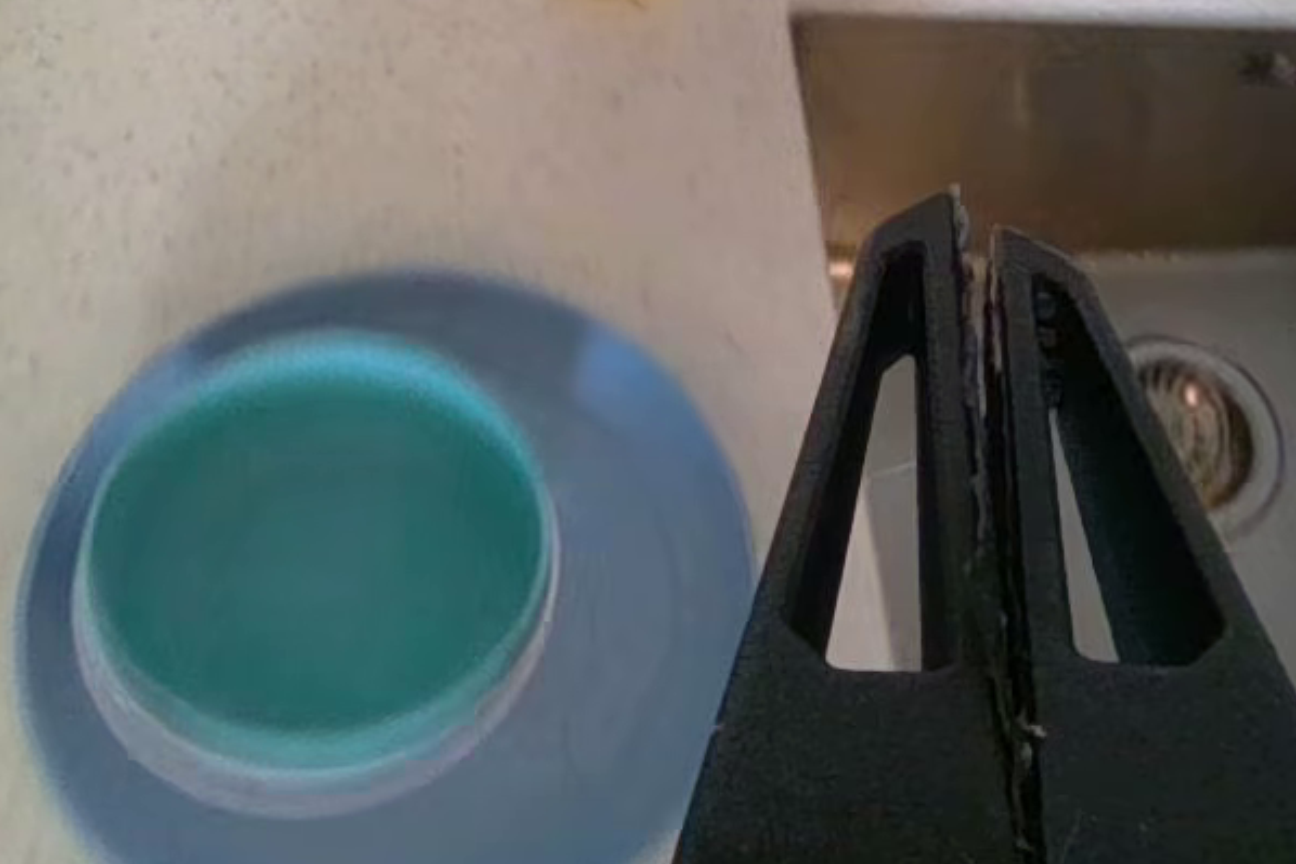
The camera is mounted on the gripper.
the teal bowl located at [315, 581] measured width (inches) = 5.3
